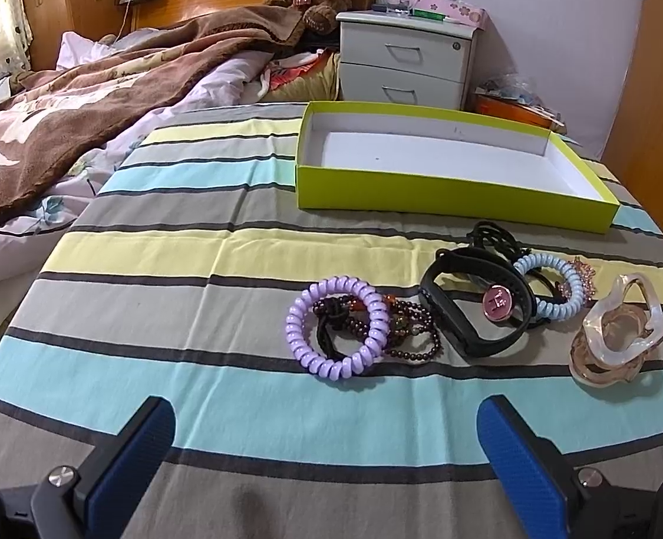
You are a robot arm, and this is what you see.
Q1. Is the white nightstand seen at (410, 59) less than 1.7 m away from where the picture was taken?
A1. yes

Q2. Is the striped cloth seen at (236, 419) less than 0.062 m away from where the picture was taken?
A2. no

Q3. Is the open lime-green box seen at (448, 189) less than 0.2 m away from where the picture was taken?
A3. no

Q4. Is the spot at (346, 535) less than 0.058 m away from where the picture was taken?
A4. no

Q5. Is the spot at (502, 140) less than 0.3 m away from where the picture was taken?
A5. no

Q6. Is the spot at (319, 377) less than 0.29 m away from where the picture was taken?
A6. yes

